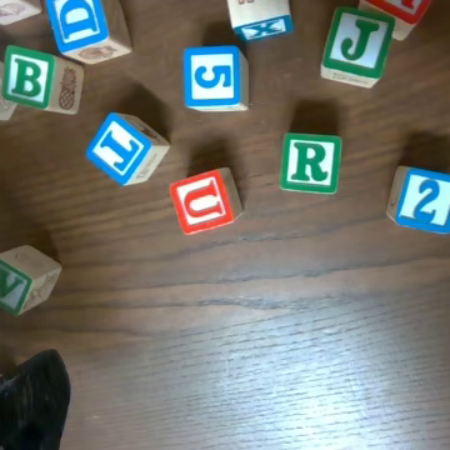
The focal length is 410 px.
Suppose someone exchanges the positions of the cropped cube near <216, 64> and the green picture cube near <310, 150>; where would the cropped cube near <216, 64> sit relative to the green picture cube near <310, 150> in the photo, left or right?
Answer:
right
To bring the green picture cube near <310, 150> horizontally closer to the cropped cube near <216, 64>, is moving it rightward in the image the wrong way?
Answer:
yes
